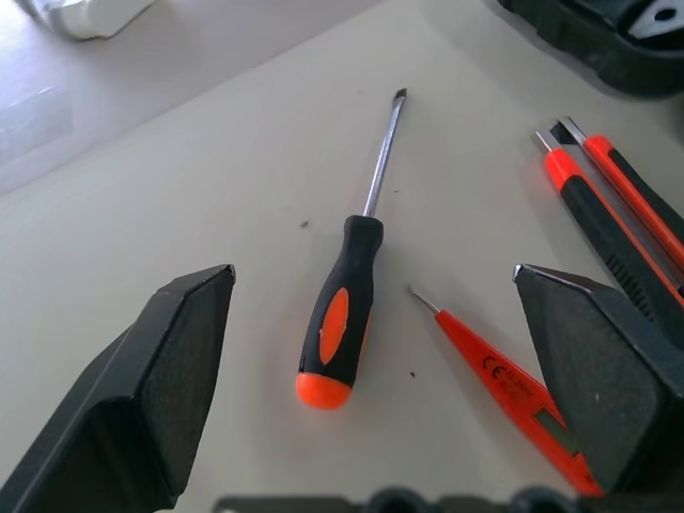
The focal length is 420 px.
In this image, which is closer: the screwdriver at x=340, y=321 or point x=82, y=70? The closer one is the screwdriver at x=340, y=321.
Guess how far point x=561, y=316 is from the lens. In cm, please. It's 8.3 cm away.
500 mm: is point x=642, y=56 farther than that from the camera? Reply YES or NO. NO
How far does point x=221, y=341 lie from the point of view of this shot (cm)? That's 9.4 cm.
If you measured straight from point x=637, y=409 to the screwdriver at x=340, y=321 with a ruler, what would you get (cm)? Around 10.1 cm, point to point.
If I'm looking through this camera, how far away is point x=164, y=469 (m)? Maybe 0.065 m.
